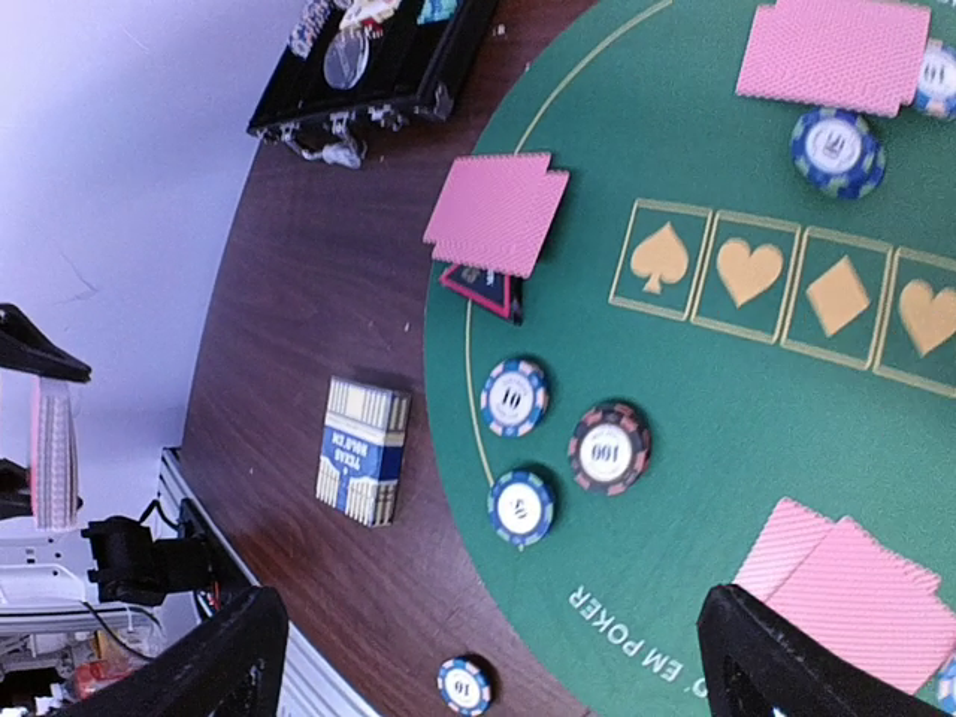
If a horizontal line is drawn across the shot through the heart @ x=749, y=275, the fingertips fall below it.
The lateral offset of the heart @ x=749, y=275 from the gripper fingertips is 12.0 centimetres right.
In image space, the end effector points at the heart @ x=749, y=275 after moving up.
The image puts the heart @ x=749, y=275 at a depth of 21.2 centimetres.
